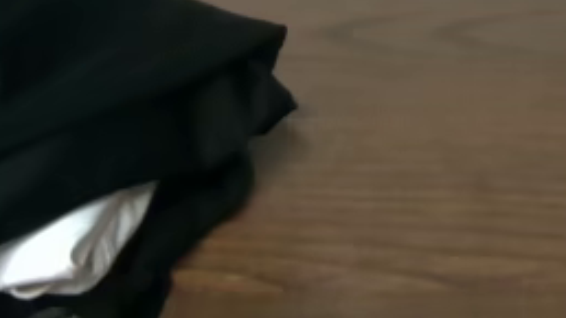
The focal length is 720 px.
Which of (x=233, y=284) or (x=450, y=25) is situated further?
(x=450, y=25)

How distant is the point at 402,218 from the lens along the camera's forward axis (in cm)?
35.8

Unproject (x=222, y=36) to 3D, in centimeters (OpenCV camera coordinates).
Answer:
(-2.7, -5.9, 35.0)

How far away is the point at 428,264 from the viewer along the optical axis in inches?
13.04

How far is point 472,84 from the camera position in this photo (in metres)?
0.451

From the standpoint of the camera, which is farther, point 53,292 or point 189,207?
point 189,207

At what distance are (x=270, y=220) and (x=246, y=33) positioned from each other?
0.307 ft

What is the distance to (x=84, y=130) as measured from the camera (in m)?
0.292

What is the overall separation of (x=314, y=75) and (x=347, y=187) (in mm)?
122

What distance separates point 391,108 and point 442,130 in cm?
3.9

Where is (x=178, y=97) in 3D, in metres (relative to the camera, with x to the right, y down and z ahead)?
(-0.044, -0.028, 0.329)

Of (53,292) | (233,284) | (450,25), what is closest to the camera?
(53,292)

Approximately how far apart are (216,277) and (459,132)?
16.5 centimetres

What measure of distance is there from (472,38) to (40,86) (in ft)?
1.004

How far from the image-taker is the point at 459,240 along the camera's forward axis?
340 mm

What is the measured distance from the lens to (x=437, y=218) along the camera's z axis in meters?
0.355

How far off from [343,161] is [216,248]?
0.087 meters

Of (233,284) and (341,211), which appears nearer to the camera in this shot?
(233,284)

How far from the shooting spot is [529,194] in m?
0.360

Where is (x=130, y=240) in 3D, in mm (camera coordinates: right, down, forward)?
(-60, 33, 318)

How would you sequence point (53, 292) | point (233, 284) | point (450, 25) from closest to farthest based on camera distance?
point (53, 292) < point (233, 284) < point (450, 25)

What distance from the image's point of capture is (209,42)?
1.130ft

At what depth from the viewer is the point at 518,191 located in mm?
363
